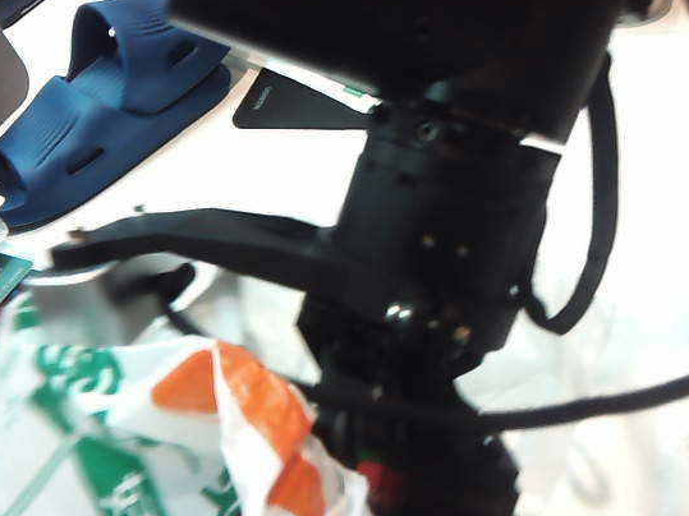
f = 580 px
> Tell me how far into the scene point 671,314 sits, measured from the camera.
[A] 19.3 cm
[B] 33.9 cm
B
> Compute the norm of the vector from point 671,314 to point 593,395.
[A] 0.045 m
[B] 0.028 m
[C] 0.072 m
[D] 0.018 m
C
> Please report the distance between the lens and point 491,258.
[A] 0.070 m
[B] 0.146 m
B
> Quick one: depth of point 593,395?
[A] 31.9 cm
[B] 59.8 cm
A
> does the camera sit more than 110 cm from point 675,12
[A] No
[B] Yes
A
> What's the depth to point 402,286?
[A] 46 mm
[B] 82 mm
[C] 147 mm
C
